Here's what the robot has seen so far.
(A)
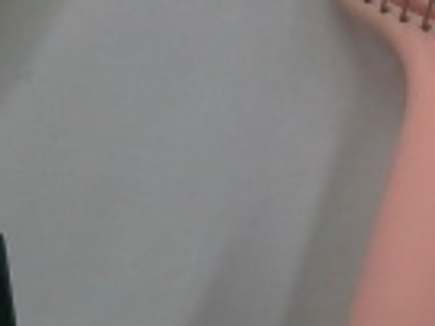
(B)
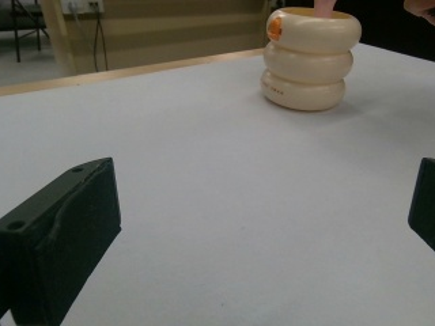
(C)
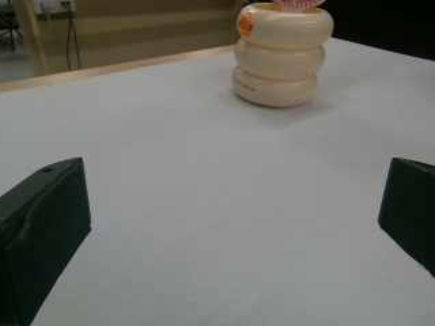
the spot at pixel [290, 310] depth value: 147 mm
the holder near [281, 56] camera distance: 308 mm
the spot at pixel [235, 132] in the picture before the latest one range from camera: 293 mm
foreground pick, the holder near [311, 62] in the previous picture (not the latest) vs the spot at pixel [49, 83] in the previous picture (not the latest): the holder near [311, 62] in the previous picture (not the latest)
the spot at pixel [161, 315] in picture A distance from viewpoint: 144 mm
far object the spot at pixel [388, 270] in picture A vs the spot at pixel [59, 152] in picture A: the spot at pixel [59, 152] in picture A
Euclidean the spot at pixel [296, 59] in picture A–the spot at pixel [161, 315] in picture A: 66 mm
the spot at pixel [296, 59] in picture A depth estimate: 163 mm
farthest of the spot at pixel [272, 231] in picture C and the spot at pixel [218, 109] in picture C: the spot at pixel [218, 109] in picture C
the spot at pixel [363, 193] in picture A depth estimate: 148 mm
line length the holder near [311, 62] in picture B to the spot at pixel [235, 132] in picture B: 111 mm
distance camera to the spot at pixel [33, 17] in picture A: 178 mm
